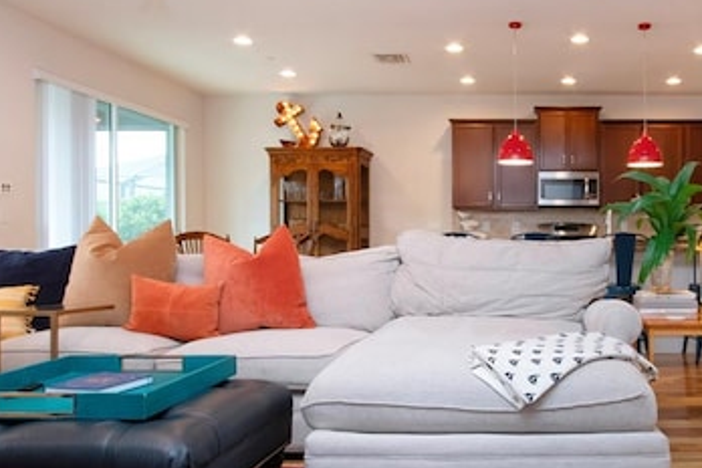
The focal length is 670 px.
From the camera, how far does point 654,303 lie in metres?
3.31

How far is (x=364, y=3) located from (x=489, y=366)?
137 inches

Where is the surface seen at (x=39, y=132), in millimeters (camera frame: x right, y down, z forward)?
(-2486, -804, 5350)

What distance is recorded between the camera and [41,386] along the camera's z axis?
6.78ft

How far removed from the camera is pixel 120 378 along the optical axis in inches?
81.4

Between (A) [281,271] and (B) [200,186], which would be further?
(B) [200,186]

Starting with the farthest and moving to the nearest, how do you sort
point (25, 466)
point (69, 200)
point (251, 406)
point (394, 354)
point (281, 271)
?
point (69, 200), point (281, 271), point (394, 354), point (251, 406), point (25, 466)

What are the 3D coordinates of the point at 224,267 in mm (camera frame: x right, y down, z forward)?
(-626, 170, 3295)

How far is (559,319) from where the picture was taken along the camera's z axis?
3232 millimetres

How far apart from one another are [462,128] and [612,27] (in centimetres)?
251

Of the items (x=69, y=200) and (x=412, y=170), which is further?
(x=412, y=170)

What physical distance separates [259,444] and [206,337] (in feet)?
3.74

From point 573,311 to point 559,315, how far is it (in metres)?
0.07

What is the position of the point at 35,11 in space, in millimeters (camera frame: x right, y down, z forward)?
(-2409, -1690, 5175)

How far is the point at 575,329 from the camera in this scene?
3.04 meters

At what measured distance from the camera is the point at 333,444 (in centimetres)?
214

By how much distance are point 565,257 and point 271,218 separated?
475 centimetres

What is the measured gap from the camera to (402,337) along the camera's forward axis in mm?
2736

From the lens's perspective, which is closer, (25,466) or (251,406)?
(25,466)

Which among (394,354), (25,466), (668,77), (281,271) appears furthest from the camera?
(668,77)

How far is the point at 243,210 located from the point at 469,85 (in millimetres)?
3075

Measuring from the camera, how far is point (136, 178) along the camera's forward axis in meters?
6.98

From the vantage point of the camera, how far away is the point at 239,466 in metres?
1.90
